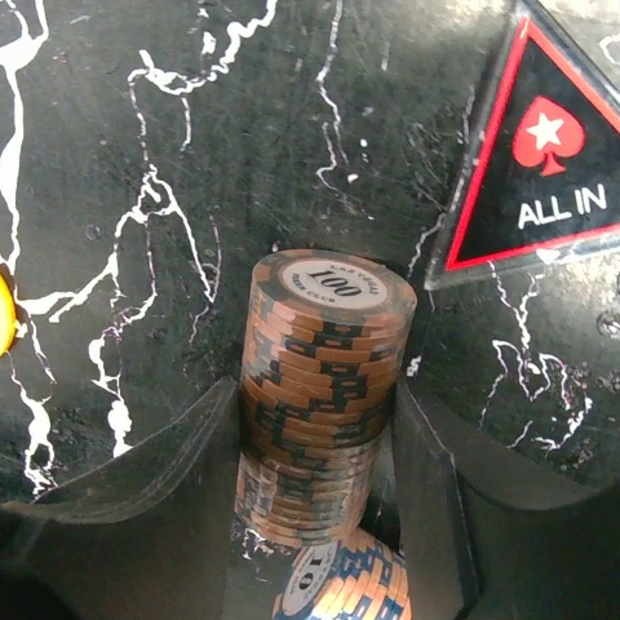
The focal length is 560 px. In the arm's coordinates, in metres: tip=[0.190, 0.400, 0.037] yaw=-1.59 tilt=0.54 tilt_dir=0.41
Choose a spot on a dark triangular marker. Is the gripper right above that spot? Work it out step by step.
Dark triangular marker: at (574, 187)
Where the gripper would land: (319, 387)
Gap right in the picture ≈ 0.058 m
Gap up in the picture ≈ 0.052 m
Picture right, in the arm's axes = (cos(yaw), sin(yaw)) = (cos(-1.59), sin(-1.59)) = (-0.019, -1.000)
Picture up, in the arm's axes = (-sin(yaw), cos(yaw)) = (1.000, -0.019)
Move = gap right × picture right + gap up × picture up = 0.058 × (-0.019, -1.000) + 0.052 × (1.000, -0.019) = (0.051, -0.059) m
Target = tip + move = (0.190, 0.400) + (0.051, -0.059) = (0.241, 0.341) m
Length of the move = √(0.051² + (-0.059)²) = 0.078 m
Lined up (within 0.02 m)? 0.078 ≥ 0.02, so no
